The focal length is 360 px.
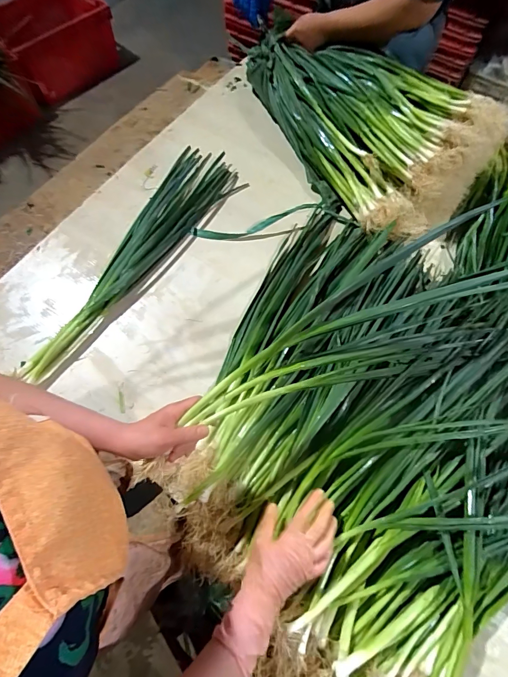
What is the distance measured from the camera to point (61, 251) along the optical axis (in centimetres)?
83.1

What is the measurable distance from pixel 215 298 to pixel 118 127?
0.623 meters

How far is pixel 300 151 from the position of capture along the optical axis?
0.921 metres

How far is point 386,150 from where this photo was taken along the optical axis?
0.821m

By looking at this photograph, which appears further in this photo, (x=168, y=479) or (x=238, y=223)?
(x=238, y=223)

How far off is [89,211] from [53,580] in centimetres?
83.9

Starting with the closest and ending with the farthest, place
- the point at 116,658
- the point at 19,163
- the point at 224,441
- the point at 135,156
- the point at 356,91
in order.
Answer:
1. the point at 224,441
2. the point at 356,91
3. the point at 135,156
4. the point at 116,658
5. the point at 19,163

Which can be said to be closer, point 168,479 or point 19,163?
point 168,479

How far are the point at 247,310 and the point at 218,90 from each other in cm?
77.5

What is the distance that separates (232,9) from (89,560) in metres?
2.451

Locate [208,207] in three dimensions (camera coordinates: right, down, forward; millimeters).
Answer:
(-110, -320, 882)

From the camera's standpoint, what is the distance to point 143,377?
724mm

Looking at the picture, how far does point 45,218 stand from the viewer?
891 millimetres

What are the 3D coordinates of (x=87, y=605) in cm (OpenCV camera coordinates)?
(-12.2, 19.6, 26.6)

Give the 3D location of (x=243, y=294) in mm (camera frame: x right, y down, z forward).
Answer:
(-22, -95, 791)

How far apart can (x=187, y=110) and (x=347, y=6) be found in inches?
19.17

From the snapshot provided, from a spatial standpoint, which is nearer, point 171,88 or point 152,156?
point 152,156

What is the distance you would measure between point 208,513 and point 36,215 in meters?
0.803

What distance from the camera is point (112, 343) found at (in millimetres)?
738

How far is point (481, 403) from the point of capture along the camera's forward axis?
22.69 inches

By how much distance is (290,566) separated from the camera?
1.573 ft

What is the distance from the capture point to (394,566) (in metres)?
0.538

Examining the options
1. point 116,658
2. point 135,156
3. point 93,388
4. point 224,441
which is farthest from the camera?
point 116,658
